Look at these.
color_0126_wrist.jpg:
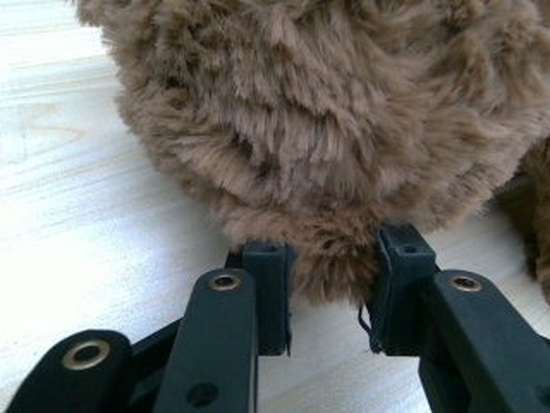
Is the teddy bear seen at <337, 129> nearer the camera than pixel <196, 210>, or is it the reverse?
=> the teddy bear seen at <337, 129>
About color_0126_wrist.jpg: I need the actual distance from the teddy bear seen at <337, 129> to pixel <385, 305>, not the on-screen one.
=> about 3.8 cm
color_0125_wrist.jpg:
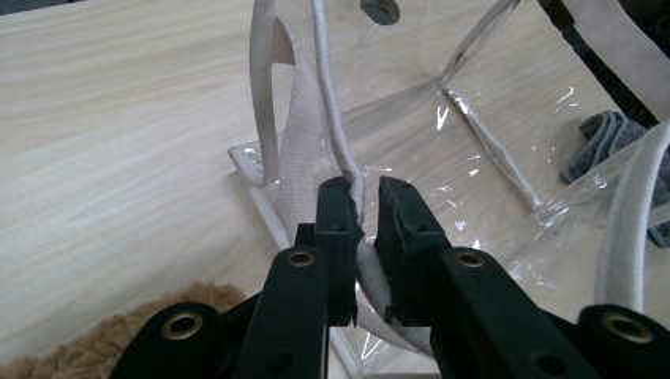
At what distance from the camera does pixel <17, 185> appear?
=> about 23.6 cm
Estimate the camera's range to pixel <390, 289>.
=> about 8.9 cm
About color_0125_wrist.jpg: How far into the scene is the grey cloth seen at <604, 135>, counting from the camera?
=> about 35.6 cm
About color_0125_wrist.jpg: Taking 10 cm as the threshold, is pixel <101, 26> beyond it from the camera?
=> yes
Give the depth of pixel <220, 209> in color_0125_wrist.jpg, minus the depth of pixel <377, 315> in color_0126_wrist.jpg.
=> 18.7 cm
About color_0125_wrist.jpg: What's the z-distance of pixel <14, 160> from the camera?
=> about 24.0 cm
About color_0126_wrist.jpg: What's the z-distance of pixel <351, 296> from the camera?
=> about 9.1 cm
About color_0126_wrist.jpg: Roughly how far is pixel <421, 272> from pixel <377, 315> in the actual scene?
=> about 1.5 cm
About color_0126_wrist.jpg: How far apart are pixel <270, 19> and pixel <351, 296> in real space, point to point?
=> about 6.4 cm
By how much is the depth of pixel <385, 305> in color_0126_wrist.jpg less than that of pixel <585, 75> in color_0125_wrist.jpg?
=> 38.0 cm
